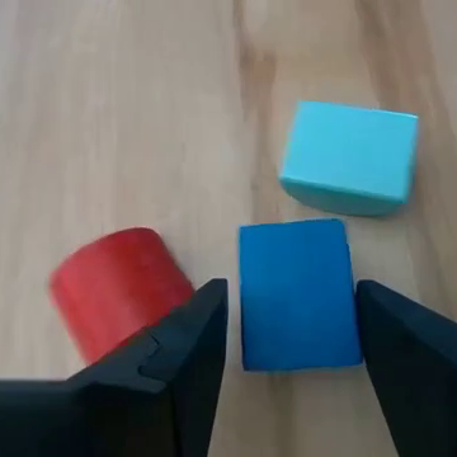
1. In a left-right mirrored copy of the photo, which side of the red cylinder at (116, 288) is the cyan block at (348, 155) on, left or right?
left
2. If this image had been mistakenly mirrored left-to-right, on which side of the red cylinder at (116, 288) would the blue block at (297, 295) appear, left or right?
left
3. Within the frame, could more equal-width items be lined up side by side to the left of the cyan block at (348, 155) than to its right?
yes
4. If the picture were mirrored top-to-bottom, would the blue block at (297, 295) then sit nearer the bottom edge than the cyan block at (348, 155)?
no
